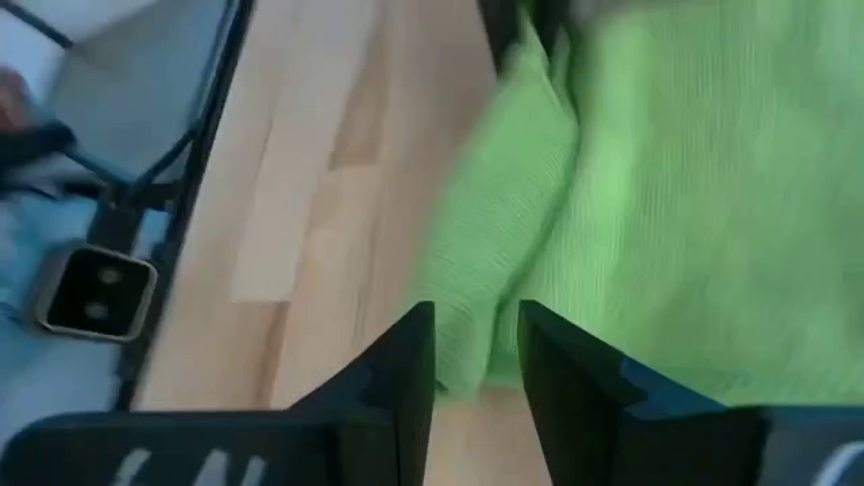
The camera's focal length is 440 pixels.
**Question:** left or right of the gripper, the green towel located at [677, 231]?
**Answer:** right

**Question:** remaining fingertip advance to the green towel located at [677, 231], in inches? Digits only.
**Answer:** 1.6

